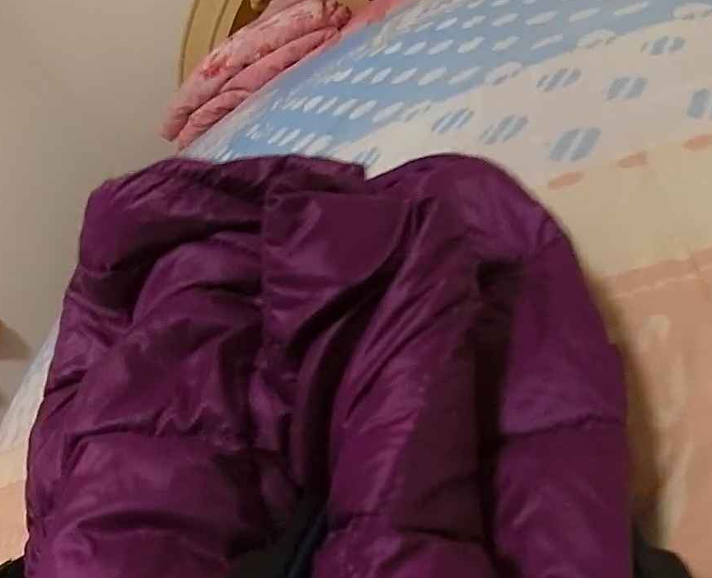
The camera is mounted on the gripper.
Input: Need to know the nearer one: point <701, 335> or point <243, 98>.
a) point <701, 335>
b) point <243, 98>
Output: a
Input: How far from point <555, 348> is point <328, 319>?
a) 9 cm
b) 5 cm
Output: b
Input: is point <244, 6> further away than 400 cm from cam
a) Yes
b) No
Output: b
